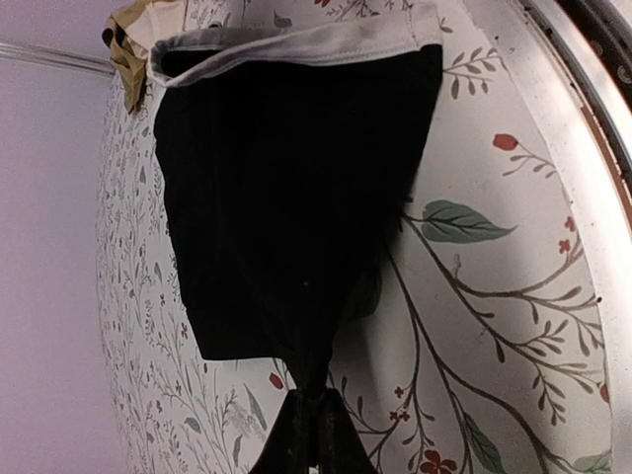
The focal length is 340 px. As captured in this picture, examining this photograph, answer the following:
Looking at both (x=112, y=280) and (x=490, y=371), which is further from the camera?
(x=112, y=280)

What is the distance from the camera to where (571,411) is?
0.237 ft

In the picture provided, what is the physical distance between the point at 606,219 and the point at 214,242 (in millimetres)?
184

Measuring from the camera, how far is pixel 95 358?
51.9cm

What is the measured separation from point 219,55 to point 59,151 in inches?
26.51

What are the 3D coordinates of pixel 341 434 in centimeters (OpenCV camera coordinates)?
(0.6, 4.6, 6.7)

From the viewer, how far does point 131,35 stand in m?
0.355

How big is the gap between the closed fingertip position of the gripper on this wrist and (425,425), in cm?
4.9

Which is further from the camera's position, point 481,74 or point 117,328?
point 117,328

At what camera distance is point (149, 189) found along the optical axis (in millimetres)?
335

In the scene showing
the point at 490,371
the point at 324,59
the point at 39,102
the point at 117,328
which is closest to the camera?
the point at 490,371

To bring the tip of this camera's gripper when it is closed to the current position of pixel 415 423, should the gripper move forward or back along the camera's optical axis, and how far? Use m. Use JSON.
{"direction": "forward", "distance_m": 0.017}

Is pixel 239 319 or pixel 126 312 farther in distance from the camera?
pixel 126 312

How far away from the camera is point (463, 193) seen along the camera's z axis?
10.6 cm

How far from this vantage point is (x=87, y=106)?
0.654 metres

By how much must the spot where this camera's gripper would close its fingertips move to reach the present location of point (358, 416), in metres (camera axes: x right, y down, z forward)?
(0.019, 0.027, 0.036)

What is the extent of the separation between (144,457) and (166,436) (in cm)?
15.9

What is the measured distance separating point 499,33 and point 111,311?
58.2cm

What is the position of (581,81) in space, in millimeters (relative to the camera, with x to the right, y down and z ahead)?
(88, -49, 78)

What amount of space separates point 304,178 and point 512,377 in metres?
0.102

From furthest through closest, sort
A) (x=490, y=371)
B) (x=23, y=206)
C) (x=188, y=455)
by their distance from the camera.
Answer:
(x=23, y=206) > (x=188, y=455) > (x=490, y=371)

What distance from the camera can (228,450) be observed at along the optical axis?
203 millimetres

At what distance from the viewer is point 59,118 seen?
59.6 cm

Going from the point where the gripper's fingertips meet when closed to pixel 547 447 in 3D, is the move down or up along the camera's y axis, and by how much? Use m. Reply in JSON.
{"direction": "down", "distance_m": 0.018}

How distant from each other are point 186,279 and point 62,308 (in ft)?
1.700

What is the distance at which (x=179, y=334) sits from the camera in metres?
0.262

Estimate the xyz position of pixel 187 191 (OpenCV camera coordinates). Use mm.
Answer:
(-86, -28, 219)
